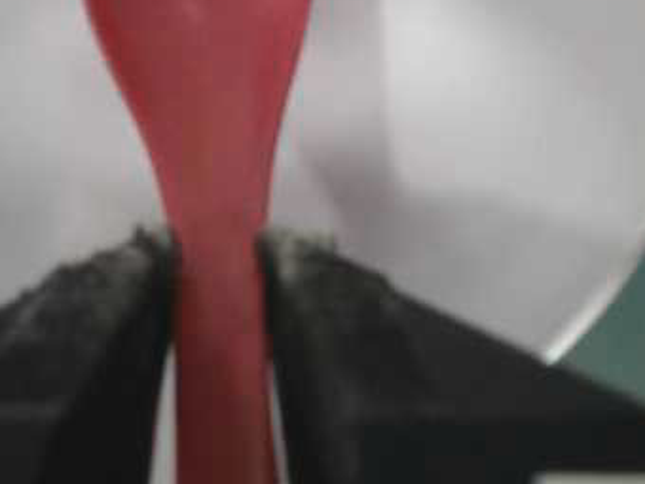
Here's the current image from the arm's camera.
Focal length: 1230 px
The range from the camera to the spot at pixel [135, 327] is 0.113 metres.
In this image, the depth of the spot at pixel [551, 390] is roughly 0.094 metres.
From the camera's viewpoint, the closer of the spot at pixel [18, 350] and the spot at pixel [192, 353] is the spot at pixel [18, 350].
